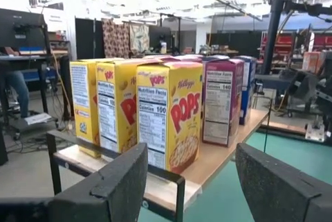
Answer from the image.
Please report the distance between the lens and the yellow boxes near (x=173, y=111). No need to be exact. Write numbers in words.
twenty-three centimetres

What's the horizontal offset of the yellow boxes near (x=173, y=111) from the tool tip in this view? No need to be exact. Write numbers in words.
one centimetre to the left

